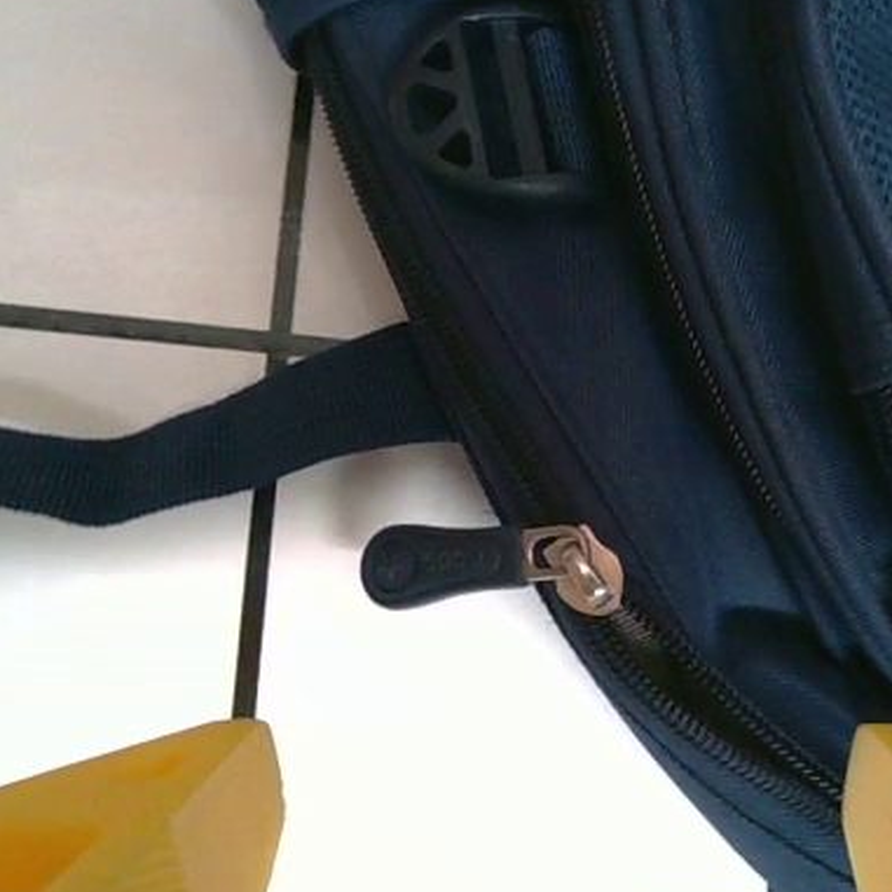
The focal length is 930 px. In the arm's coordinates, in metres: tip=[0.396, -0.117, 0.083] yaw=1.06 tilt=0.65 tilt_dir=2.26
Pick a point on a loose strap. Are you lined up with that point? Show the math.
Loose strap: at (92, 455)
Spot straight below the gripper: (454, 678)
Offset right in the image ≈ -0.060 m
Offset up in the image ≈ 0.037 m
Image right, in the arm's axes = (cos(yaw), sin(yaw)) = (cos(1.06), sin(1.06)) = (0.489, 0.872)
Image up, in the arm's axes = (-sin(yaw), cos(yaw)) = (-0.872, 0.489)
Move = offset right × image right + offset up × image up = -0.060 × (0.489, 0.872) + 0.037 × (-0.872, 0.489) = (-0.062, -0.034) m
New position = tip + move = (0.396, -0.117) + (-0.062, -0.034) = (0.334, -0.151) m
Length of the move = √((-0.062)² + (-0.034)²) = 0.071 m
Lined up (within 0.02 m)? 0.071 ≥ 0.02, so no
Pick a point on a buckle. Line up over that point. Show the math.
Buckle: at (490, 97)
Spot straight below the gripper: (454, 678)
Offset right in the image ≈ -0.002 m
Offset up in the image ≈ 0.087 m
Image right, in the arm's axes = (cos(yaw), sin(yaw)) = (cos(1.06), sin(1.06)) = (0.489, 0.872)
Image up, in the arm's axes = (-sin(yaw), cos(yaw)) = (-0.872, 0.489)
Move = offset right × image right + offset up × image up = -0.002 × (0.489, 0.872) + 0.087 × (-0.872, 0.489) = (-0.077, 0.041) m
New position = tip + move = (0.396, -0.117) + (-0.077, 0.041) = (0.319, -0.076) m
Length of the move = √((-0.077)² + 0.041²) = 0.087 m
Lined up before the move (within 0.02 m)? 0.087 ≥ 0.02, so no
